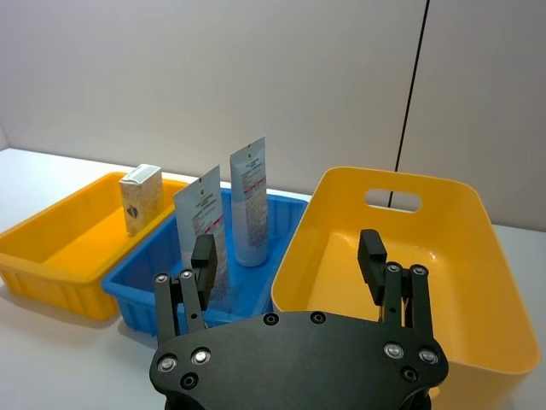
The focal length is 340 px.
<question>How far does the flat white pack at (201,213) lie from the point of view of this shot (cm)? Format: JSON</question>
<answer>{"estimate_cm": 32.0}</answer>
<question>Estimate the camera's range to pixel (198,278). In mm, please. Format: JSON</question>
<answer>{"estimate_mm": 156}</answer>
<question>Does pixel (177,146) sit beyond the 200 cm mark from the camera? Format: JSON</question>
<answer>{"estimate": false}</answer>
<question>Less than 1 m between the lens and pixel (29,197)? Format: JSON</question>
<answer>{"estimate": true}</answer>
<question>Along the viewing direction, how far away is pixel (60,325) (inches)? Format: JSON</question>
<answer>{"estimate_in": 14.9}</answer>
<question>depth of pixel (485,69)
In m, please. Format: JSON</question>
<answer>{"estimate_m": 0.445}</answer>
